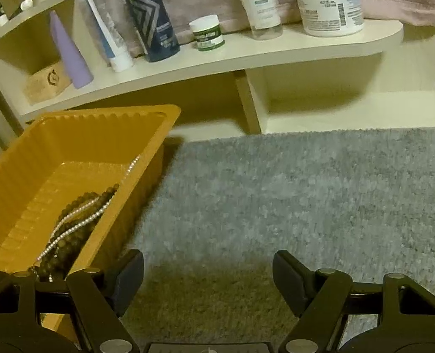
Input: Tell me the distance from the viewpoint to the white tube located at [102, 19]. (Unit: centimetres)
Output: 32.1 centimetres
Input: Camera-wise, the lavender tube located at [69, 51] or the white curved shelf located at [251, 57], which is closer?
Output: the white curved shelf
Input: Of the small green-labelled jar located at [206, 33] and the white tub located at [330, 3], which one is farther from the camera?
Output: the small green-labelled jar
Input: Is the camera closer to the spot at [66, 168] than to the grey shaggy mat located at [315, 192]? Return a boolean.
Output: false
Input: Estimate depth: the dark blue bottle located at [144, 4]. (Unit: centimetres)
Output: 30.3 centimetres
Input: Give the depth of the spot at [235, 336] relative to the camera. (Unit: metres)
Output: 0.186 metres
